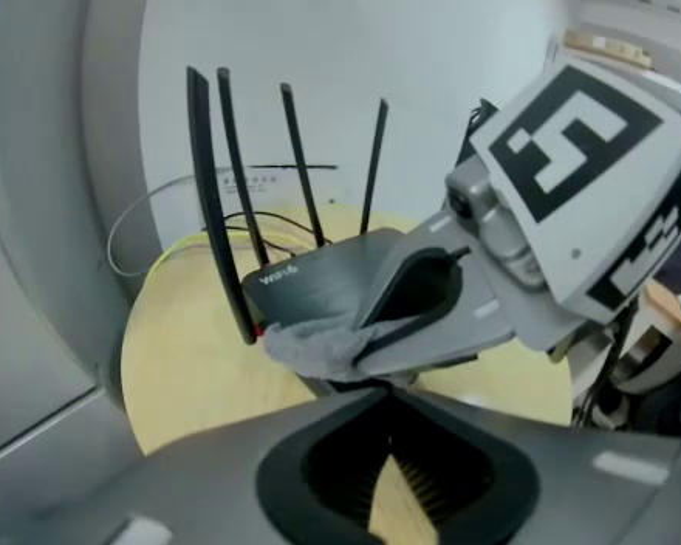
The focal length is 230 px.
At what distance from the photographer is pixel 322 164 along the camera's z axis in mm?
502

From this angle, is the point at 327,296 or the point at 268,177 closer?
the point at 327,296

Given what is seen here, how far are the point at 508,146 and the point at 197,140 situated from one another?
153 mm

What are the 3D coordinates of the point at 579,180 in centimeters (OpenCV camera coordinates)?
(6.6, -2.8, 4.3)

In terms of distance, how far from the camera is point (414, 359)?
0.111 metres

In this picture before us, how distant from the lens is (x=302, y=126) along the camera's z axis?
1.445 ft

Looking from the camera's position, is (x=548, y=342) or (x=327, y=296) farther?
(x=327, y=296)

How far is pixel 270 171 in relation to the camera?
45.0 cm

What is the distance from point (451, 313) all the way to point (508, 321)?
1.12 inches

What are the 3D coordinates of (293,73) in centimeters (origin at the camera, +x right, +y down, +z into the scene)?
(-10.3, -37.2, 37.2)

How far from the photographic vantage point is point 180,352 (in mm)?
195

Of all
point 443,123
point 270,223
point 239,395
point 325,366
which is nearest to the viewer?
point 325,366

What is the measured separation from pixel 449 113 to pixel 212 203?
0.745 metres

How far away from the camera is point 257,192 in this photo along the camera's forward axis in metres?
0.462

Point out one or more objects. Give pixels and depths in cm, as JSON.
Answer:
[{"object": "cloth", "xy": [302, 342], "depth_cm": 13.2}]

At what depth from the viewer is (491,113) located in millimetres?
764

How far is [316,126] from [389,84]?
8.26 inches

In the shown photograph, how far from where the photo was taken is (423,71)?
473 millimetres
